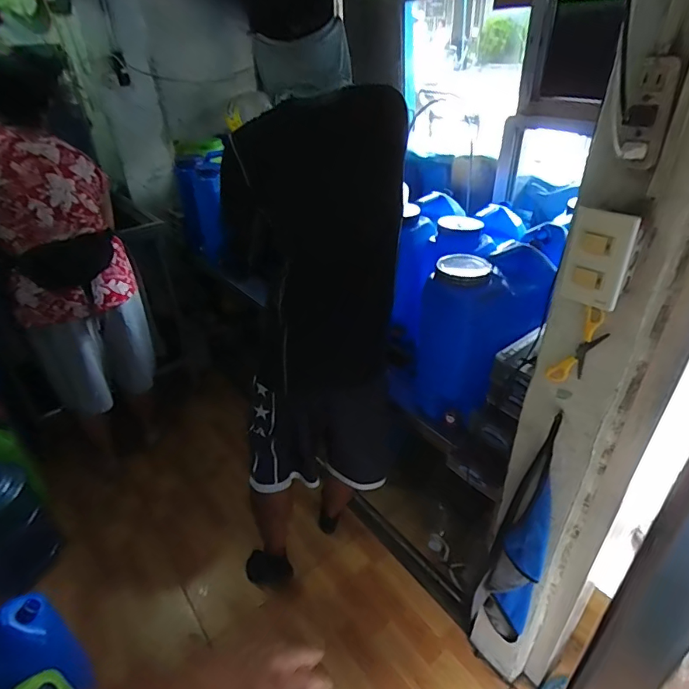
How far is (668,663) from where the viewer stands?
42.0cm

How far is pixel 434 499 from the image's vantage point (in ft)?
5.383

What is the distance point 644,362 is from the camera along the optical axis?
0.676m

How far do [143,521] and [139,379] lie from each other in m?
0.519

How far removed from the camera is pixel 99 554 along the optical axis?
158.0cm

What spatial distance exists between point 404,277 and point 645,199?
777 mm

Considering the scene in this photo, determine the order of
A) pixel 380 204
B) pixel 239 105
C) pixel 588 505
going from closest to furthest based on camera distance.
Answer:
1. pixel 588 505
2. pixel 380 204
3. pixel 239 105

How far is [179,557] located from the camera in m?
1.602

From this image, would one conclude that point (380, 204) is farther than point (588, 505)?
Yes

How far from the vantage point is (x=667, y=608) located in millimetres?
391

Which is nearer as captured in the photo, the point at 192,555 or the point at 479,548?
the point at 479,548

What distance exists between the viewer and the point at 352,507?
5.052ft

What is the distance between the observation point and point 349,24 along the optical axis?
71.69 inches

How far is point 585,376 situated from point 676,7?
446mm

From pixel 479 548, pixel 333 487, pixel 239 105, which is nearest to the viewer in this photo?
pixel 479 548

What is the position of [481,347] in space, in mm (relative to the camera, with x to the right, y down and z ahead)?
(314, 7, 1067)

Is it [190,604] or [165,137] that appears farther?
[165,137]

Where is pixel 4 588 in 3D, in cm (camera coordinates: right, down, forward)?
(-112.6, 81.1, 154.5)

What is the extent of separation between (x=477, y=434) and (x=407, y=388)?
23.4cm

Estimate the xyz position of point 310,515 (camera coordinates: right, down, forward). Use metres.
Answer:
(-0.111, 0.563, 1.535)

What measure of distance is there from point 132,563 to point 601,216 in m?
1.714

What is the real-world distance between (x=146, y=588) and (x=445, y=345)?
1.285m

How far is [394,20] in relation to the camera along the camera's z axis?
174.4cm
